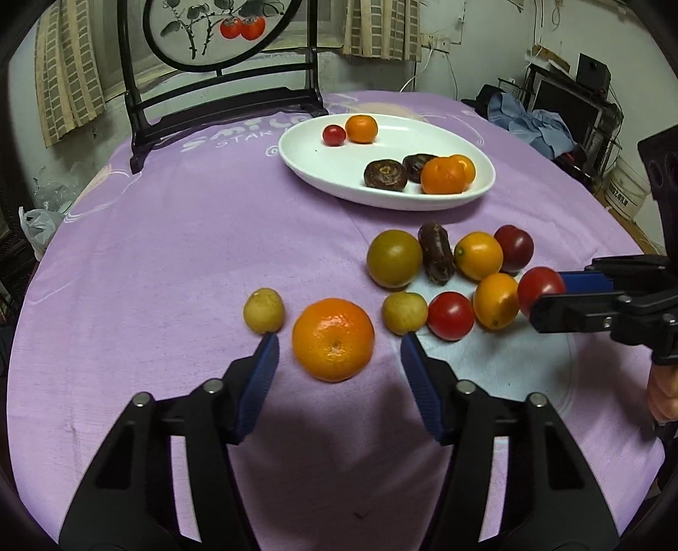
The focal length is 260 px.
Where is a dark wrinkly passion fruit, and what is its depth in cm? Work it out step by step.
Position in the image: (387, 175)
Opposite edges: (364, 171), (407, 177)
Apparent size = sqrt((407 - 364)**2 + (177 - 171)**2) = 43 px
True size ~ 4.1 cm
Depth = focal length * true size / apparent size = 260 * 4.1 / 43 = 24.8 cm
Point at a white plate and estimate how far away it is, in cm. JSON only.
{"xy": [335, 171], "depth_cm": 27.8}
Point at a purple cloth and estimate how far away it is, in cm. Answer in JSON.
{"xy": [144, 280], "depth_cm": 17.0}
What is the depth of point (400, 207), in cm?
21.0
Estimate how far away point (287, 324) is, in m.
0.158
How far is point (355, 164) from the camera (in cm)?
29.1
